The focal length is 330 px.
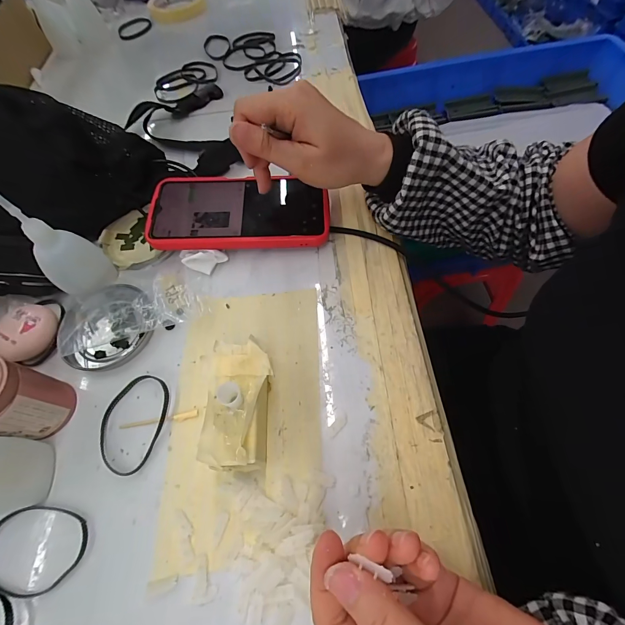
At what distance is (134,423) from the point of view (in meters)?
0.250

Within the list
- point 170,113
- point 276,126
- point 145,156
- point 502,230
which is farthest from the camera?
point 170,113

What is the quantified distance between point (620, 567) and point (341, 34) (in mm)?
723

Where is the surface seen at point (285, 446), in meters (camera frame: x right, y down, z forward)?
(-0.019, 0.094, 0.234)

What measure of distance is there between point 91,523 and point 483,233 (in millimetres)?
398

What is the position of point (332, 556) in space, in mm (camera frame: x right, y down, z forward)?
(9, 110, 151)

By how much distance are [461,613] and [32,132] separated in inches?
17.21

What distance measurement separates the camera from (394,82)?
63.0cm

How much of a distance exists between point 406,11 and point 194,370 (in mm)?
1149

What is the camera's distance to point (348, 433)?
236mm

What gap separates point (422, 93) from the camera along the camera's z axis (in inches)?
25.56

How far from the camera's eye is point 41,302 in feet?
1.001

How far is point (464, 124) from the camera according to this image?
0.611 metres

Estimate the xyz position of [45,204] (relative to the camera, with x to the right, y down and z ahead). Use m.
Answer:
(-0.237, -0.096, 0.295)

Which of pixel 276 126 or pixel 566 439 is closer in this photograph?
pixel 276 126

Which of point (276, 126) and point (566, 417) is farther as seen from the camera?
point (566, 417)

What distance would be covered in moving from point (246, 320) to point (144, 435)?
11.4 cm

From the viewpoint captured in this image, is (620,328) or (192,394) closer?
(192,394)

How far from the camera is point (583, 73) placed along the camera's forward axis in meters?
0.656

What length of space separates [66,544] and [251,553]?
0.121 metres

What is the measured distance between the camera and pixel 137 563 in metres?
0.208

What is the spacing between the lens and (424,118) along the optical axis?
264mm

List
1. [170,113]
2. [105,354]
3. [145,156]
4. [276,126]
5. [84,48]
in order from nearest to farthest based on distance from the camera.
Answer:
[276,126] → [105,354] → [145,156] → [170,113] → [84,48]
